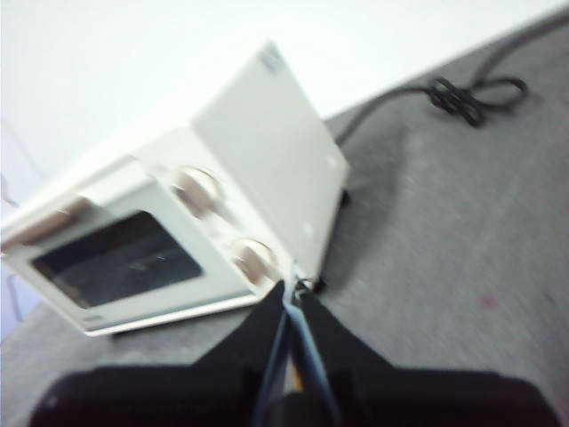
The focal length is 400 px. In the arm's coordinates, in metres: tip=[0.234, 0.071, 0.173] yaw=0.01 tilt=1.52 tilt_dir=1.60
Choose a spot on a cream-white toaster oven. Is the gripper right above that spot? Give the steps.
Cream-white toaster oven: pixel (191, 213)
Spot straight below the gripper: below the picture
Error right in the picture ≈ -0.089 m
Error up in the picture ≈ 0.169 m
Picture right, in the arm's axes = (cos(yaw), sin(yaw)) = (cos(0.01), sin(0.01)) = (1.000, 0.010)
Picture up, in the arm's axes = (-sin(yaw), cos(yaw)) = (-0.010, 1.000)
Move = error right * picture right + error up * picture up = -0.089 * (1.000, 0.010) + 0.169 * (-0.010, 1.000) = (-0.091, 0.168) m
Target = tip + move = (0.234, 0.071) + (-0.091, 0.168) = (0.143, 0.239) m
Distance to move = sqrt((-0.091)^2 + 0.168^2) = 0.191 m
Lined up (within 0.02 m)? 0.191 >= 0.02, so no
